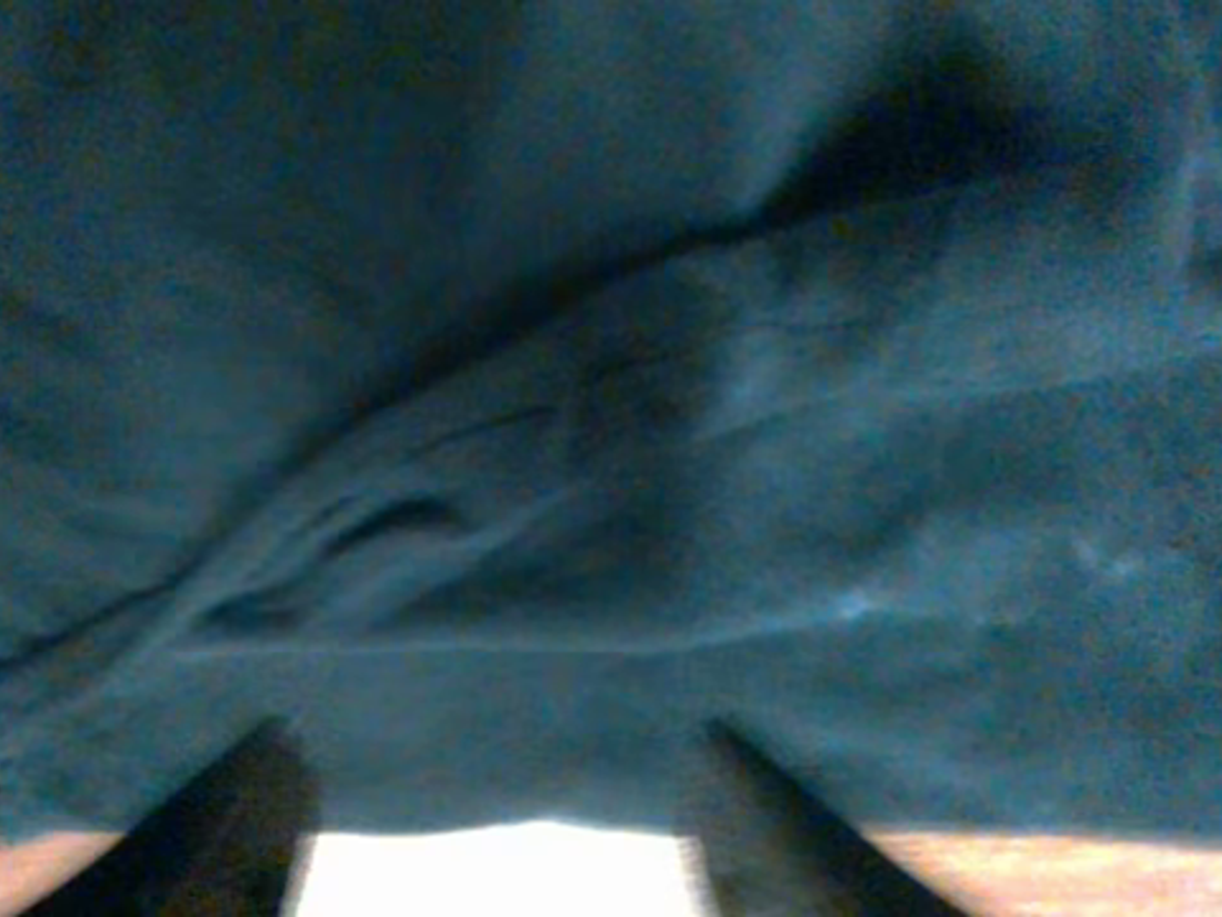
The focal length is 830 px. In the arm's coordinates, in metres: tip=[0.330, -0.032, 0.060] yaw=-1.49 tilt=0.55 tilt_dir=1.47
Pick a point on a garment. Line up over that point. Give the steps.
Garment: pixel (492, 385)
Going straight down, the gripper lands at: (683, 550)
Gap right in the picture: about -0.039 m
Gap up in the picture: about 0.025 m
Picture right, in the arm's axes = (cos(yaw), sin(yaw)) = (cos(-1.49), sin(-1.49)) = (0.081, -0.997)
Picture up, in the arm's axes = (-sin(yaw), cos(yaw)) = (0.997, 0.081)
Move = gap right * picture right + gap up * picture up = -0.039 * (0.081, -0.997) + 0.025 * (0.997, 0.081) = (0.022, 0.041) m
Goal = tip + move = (0.330, -0.032) + (0.022, 0.041) = (0.352, 0.009) m
Length of the move = sqrt(0.022^2 + 0.041^2) = 0.047 m
Lined up before the move (within 0.02 m)? 0.047 >= 0.02, so no
